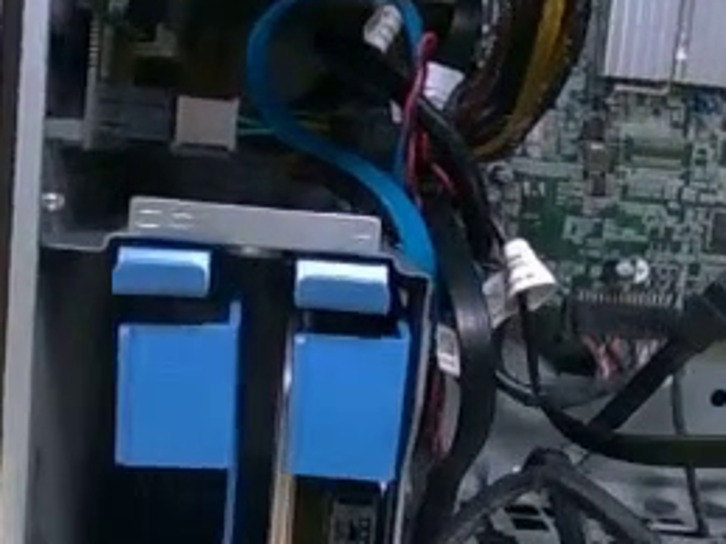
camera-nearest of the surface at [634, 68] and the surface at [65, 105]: the surface at [65, 105]
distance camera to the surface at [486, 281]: 25.5 cm
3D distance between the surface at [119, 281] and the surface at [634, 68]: 19.1 cm
